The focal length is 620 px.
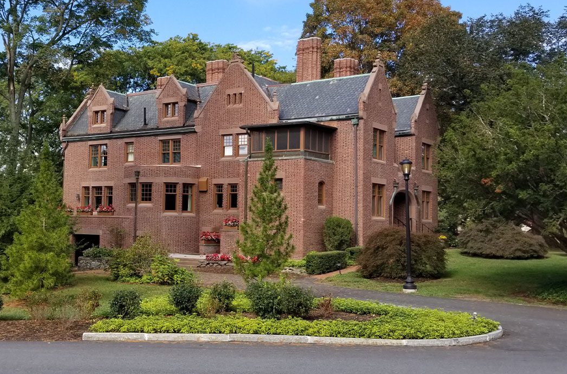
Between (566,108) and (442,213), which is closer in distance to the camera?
(566,108)

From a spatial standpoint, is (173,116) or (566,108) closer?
(566,108)

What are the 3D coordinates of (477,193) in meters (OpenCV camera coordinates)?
(6.58, 0.23, 21.37)

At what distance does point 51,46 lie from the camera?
3862cm

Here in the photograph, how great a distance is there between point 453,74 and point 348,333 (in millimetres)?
32575

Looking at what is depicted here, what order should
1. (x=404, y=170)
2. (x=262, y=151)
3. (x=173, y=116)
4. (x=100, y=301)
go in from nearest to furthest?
(x=100, y=301), (x=404, y=170), (x=262, y=151), (x=173, y=116)

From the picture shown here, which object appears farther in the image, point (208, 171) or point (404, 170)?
point (208, 171)

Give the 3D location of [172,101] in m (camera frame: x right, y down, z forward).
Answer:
(-6.86, -5.28, 38.29)

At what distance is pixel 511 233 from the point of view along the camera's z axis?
109 feet

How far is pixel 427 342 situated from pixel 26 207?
14142 mm

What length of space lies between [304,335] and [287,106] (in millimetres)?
24051

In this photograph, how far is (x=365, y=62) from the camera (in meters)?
50.0

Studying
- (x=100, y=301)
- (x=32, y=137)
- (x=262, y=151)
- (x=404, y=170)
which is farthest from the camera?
(x=32, y=137)

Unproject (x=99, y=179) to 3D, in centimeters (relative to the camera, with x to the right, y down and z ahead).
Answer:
(-1211, -52, 4047)

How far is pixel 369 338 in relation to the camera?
41.1 ft

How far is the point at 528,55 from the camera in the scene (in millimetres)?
42539

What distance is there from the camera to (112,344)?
1200 cm

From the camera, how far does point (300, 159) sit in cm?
3105

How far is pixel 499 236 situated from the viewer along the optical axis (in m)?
33.2

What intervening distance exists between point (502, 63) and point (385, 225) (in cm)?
1530

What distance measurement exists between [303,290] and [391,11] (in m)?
40.9

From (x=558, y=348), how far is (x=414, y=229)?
25.7m

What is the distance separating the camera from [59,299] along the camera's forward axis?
1568 centimetres
